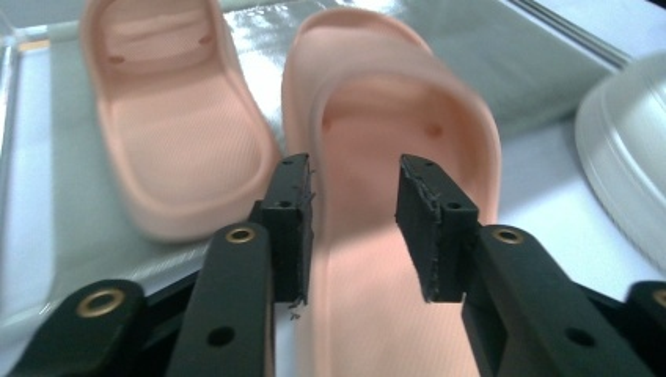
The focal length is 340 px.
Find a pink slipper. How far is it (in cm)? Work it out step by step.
Position in the image: (192, 148)
Edge pixels: (104, 134), (244, 82)
Size in pixels = √((244 − 104)² + (134 − 82)²) = 149 px
Actual size ≈ 8.4 cm
Depth = focal length × actual size ÷ size in pixels = 340 × 8.4 ÷ 149 = 19.2 cm
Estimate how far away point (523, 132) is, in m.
0.25
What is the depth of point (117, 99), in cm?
20.3
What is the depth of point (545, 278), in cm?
6.2
